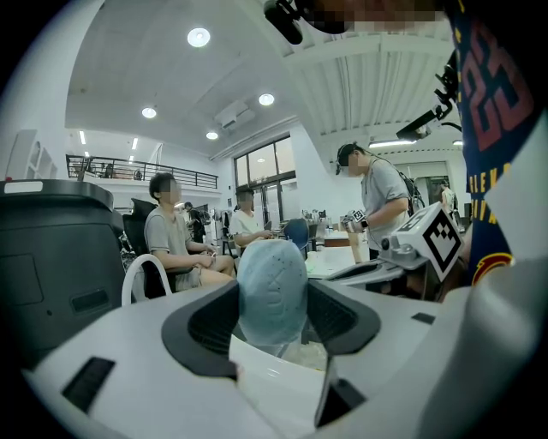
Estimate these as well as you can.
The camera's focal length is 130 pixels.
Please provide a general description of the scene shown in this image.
The image shows a bright indoor workspace with white walls, a high ceiling with round lights, and an upper level with a railing, viewed through a wide-angle lens. Two people are seated on the left and in the middle, while a person wearing a dark cap stands on the right. In the foreground, a pale blue, rounded object sits between the dark jaws of a gripper.

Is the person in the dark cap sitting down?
No, the person is standing.

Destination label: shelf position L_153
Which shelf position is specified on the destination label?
The specified shelf position is L_153.

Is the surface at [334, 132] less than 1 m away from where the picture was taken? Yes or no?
No.

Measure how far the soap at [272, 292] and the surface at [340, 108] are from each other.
2.650 m.

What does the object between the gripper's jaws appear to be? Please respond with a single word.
Soap

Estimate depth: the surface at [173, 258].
0.693 m.

